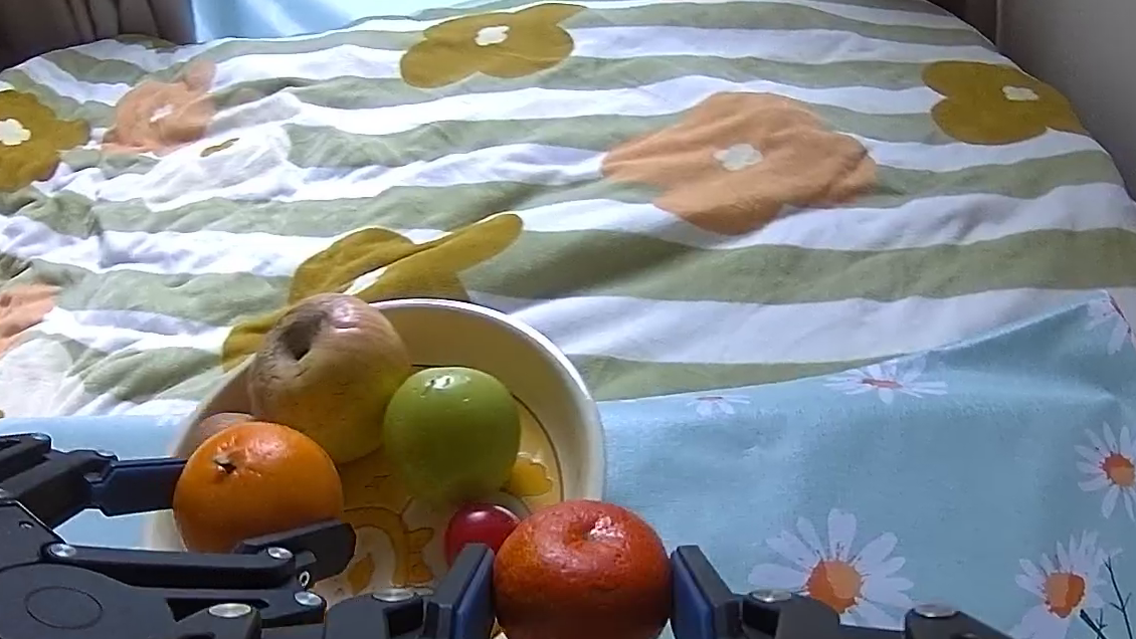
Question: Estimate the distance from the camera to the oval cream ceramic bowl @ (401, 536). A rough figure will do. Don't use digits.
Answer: two hundred ninety-four millimetres

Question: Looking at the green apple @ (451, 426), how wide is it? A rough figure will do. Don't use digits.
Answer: fifty-three millimetres

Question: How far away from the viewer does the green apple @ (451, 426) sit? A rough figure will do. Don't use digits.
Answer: two hundred seventy-four millimetres

